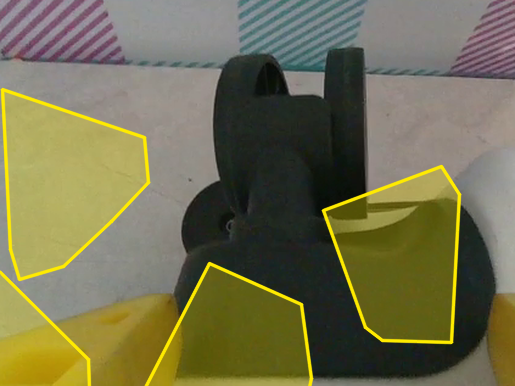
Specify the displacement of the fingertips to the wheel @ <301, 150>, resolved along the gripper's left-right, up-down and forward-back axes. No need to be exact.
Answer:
left by 1 cm, up by 1 cm, forward by 5 cm
